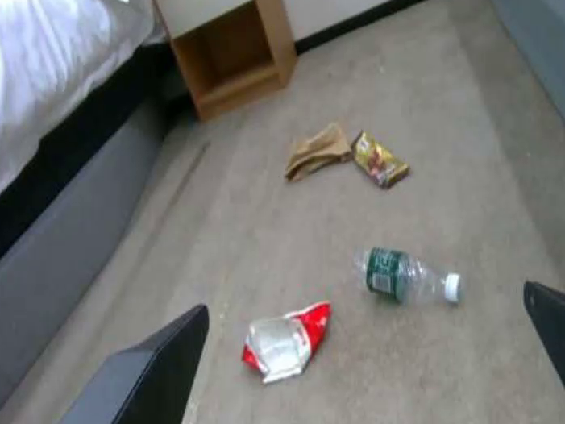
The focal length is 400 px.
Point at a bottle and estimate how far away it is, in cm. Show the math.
Location: (405, 275)
Edges: (356, 260), (459, 299)
Size in the image = √((459 − 356)² + (299 − 260)²) = 110 px
Actual size ≈ 17.6 cm
Distance = focal length × actual size / size in the image = 400 × 17.6 / 110 = 64.0 cm
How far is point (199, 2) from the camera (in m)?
1.497
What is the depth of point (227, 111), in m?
1.709
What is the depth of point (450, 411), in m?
0.518
